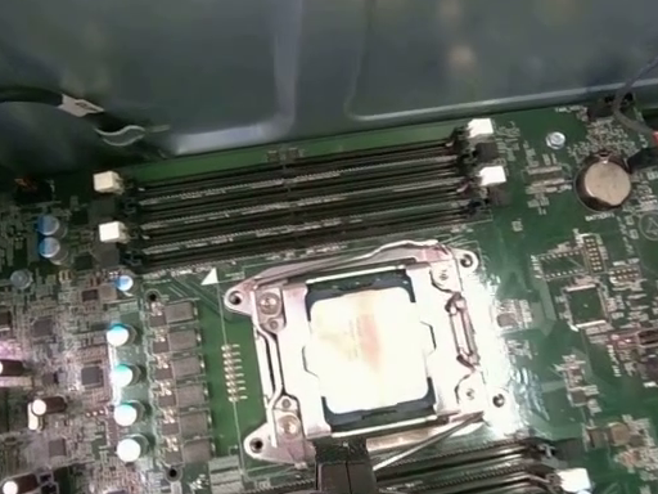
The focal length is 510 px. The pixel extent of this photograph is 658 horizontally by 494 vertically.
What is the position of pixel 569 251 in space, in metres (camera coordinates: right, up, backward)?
(0.100, -0.002, -0.215)

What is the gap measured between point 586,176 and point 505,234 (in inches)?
1.68

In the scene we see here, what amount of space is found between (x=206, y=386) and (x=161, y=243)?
0.192ft

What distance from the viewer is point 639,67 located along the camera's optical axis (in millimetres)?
216

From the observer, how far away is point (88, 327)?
0.19m

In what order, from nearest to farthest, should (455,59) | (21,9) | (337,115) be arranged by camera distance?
(21,9) < (455,59) < (337,115)

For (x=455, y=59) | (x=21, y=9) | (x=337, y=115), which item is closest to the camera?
(x=21, y=9)

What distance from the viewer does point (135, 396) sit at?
18.7 cm

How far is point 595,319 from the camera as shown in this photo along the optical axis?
0.686ft

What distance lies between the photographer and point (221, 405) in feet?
0.62

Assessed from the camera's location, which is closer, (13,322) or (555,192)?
(13,322)

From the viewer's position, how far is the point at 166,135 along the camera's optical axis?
8.04 inches

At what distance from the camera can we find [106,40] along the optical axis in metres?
0.14

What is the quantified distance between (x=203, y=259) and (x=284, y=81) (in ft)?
0.24

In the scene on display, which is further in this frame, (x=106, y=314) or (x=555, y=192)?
(x=555, y=192)

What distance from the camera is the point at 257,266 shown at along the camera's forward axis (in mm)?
203

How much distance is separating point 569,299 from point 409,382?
3.05 inches

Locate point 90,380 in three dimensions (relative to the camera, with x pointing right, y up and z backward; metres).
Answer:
(-0.090, -0.050, -0.187)

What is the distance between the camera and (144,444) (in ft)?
0.59

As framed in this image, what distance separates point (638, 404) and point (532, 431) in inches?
1.78

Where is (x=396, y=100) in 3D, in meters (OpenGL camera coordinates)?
(0.027, 0.058, -0.207)

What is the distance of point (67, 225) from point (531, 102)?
20.2 centimetres

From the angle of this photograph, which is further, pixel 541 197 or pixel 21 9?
pixel 541 197
